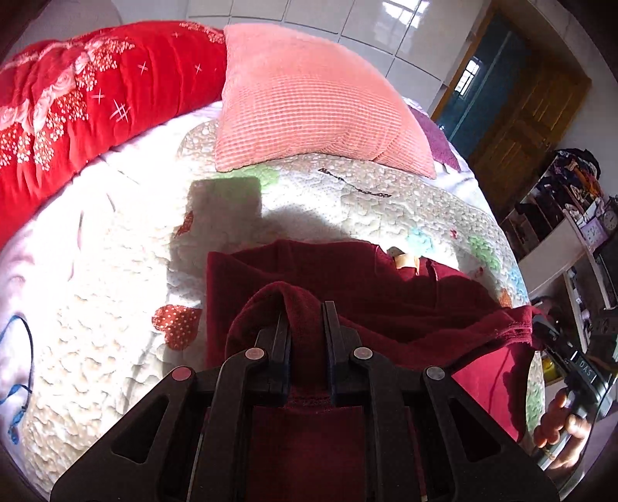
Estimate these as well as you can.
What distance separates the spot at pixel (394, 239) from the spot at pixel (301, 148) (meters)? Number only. 0.179
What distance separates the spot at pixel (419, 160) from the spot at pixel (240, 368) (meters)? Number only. 0.452
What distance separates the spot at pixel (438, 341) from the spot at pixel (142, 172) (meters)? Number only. 0.405
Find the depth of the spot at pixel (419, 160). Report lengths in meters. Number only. 0.389
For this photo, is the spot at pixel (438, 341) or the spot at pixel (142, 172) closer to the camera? spot at pixel (438, 341)
